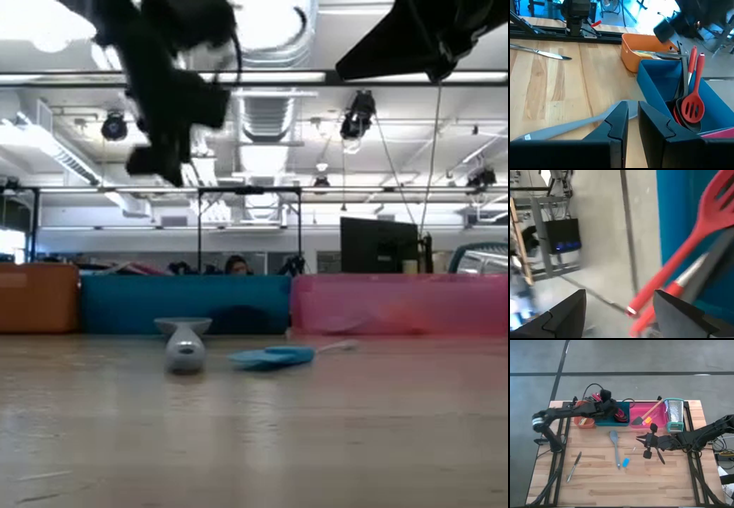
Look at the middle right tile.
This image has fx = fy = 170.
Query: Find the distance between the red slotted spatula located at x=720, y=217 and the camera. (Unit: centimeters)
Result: 19.6
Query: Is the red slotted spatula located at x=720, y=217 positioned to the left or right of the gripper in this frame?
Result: right
